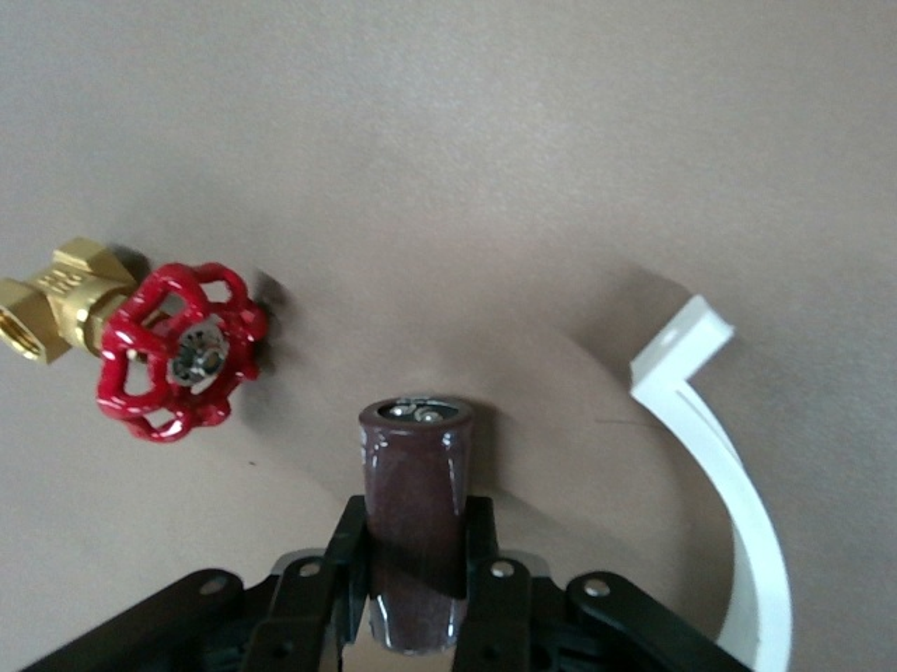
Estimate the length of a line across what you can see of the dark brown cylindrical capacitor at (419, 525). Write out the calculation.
True size ~ 2.4 cm
Edges: (367, 525), (464, 525)
Size in the image = 464 - 367 = 97 px
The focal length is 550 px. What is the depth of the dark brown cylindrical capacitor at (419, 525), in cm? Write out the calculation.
Depth = focal length * true size / size in the image = 550 * 2.4 / 97 = 13.6 cm
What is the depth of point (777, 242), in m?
0.132
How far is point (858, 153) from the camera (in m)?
0.124
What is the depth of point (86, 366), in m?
0.191
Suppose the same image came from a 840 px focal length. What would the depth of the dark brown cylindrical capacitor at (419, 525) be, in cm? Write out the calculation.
Depth = focal length * true size / size in the image = 840 * 2.4 / 97 = 20.8 cm
